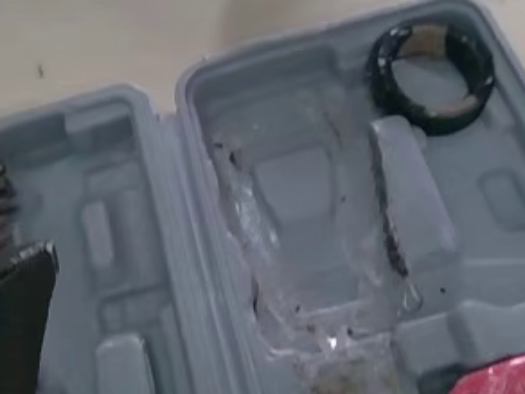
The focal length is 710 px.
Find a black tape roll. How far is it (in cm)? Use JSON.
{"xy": [383, 71], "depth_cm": 25.9}
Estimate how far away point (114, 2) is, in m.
0.32
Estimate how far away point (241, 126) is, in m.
0.27
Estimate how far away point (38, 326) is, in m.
0.09
